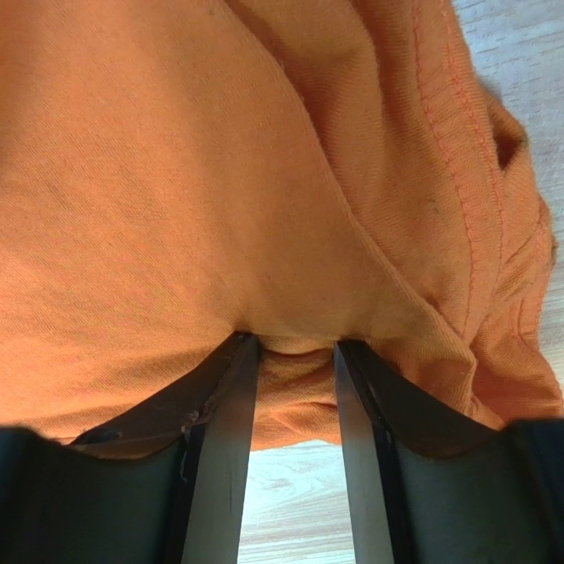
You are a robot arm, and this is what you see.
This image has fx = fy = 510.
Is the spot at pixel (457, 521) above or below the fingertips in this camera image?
below
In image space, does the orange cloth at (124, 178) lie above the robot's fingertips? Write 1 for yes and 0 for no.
1
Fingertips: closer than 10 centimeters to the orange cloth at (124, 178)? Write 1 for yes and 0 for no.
1
